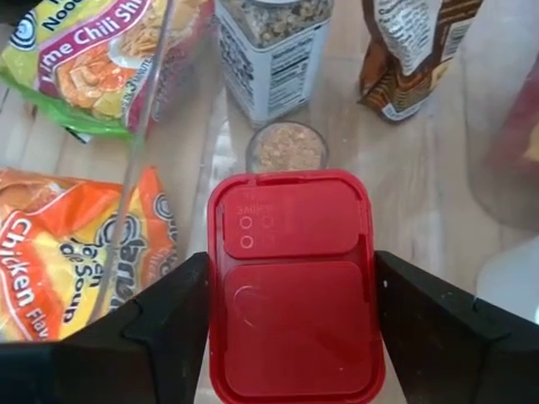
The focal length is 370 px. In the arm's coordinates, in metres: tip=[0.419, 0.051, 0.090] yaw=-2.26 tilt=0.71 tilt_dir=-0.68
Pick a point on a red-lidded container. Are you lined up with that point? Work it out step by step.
Red-lidded container: at (293, 294)
Spot straight below the gripper: (296, 268)
Offset right in the picture ≈ -0.002 m
Offset up in the picture ≈ -0.009 m
Picture right, in the arm's axes = (cos(yaw), sin(yaw)) = (cos(-2.26), sin(-2.26)) = (-0.636, -0.772)
Picture up, in the arm's axes = (-sin(yaw), cos(yaw)) = (0.772, -0.636)
Move = offset right · picture right + offset up · picture up = -0.002 · (-0.636, -0.772) + (-0.009) · (0.772, -0.636) = (-0.006, 0.007) m
Goal = tip + move = (0.419, 0.051) + (-0.006, 0.007) = (0.413, 0.058) m
Distance to move = √((-0.006)² + 0.007²) = 0.009 m
Lined up (within 0.02 m)? 0.009 < 0.02, so yes
